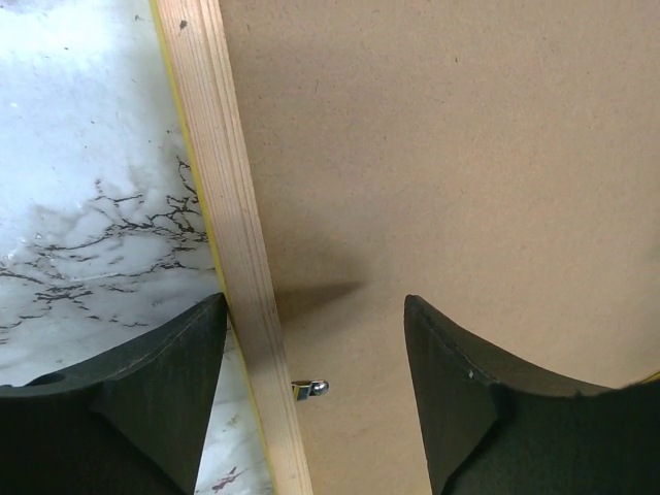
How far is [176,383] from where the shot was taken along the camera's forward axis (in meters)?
0.10

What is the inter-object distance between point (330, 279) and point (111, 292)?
0.08m

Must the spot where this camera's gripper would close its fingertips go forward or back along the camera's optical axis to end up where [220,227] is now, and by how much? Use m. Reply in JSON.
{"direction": "back", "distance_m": 0.022}

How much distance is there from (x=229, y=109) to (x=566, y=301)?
211 mm

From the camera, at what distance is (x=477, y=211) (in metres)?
0.18

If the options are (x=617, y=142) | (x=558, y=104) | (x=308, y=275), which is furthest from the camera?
(x=617, y=142)

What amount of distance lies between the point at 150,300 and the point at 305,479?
4.18 inches

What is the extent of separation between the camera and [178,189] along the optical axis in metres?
0.13

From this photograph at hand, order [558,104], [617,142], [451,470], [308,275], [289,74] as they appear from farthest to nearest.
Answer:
[617,142] > [558,104] > [308,275] > [289,74] > [451,470]

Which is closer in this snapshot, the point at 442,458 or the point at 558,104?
the point at 442,458

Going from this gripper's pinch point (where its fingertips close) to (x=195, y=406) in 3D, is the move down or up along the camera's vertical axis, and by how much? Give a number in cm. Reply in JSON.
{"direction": "down", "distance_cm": 2.5}

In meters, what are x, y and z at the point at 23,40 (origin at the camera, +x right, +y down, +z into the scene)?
(-0.080, -0.055, 0.104)

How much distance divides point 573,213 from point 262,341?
0.555 feet

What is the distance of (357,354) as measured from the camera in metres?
0.18

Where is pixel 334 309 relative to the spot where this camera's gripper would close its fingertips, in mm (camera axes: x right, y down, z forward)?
(7, 4, 14)

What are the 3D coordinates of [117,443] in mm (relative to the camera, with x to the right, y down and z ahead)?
(-40, 36, 74)

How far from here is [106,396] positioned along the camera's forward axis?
7.1 centimetres

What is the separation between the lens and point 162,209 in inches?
5.22

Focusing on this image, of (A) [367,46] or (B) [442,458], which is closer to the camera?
(B) [442,458]

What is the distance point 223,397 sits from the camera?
6.62 inches

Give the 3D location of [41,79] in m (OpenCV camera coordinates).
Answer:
(-0.079, -0.047, 0.108)

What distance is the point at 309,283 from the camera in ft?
0.51

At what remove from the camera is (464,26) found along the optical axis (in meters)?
0.14

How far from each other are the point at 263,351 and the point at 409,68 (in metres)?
0.11

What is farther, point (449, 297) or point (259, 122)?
point (449, 297)

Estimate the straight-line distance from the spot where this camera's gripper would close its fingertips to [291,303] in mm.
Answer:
11

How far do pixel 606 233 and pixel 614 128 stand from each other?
60mm
